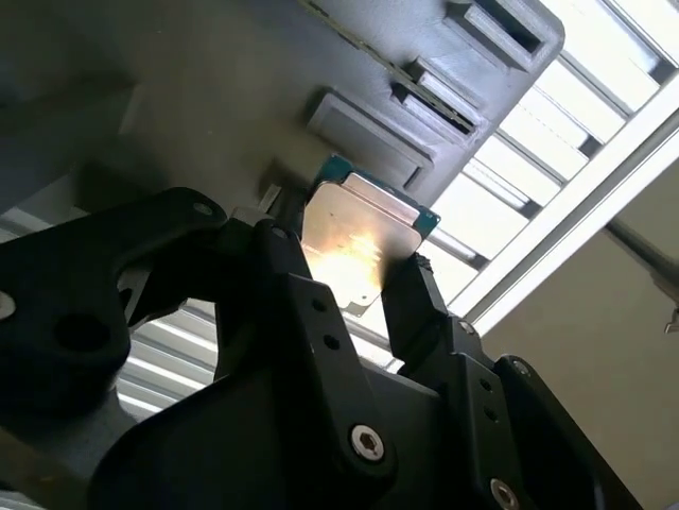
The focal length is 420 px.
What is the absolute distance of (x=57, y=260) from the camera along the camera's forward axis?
0.070 metres

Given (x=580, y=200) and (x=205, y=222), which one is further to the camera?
(x=580, y=200)

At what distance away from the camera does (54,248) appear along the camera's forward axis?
72mm

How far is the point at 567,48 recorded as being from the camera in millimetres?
181

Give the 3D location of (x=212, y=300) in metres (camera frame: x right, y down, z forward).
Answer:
(-0.031, 0.011, 0.104)

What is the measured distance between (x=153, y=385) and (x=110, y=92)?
198 millimetres

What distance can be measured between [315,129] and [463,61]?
6.8 cm

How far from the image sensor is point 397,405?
81 millimetres

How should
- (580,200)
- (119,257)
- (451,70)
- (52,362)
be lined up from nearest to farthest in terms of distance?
(52,362)
(119,257)
(451,70)
(580,200)

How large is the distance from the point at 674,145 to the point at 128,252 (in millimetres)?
244

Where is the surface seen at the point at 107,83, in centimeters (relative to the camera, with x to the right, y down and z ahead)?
(-9.9, -7.3, 17.8)

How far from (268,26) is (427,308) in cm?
12.9

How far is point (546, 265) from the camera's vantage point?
240 millimetres

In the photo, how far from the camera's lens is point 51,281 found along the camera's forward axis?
0.216 ft

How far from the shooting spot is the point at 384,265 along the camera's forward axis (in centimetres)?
15.0

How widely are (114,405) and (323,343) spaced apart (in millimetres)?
35

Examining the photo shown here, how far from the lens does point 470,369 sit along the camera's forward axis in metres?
0.095

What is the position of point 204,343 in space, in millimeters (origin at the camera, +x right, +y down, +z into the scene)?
(-86, 58, 269)

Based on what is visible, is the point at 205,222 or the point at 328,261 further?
the point at 328,261

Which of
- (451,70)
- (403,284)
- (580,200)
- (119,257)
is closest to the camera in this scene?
(119,257)

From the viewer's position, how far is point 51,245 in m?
0.072

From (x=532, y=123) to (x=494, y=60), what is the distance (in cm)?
4.1
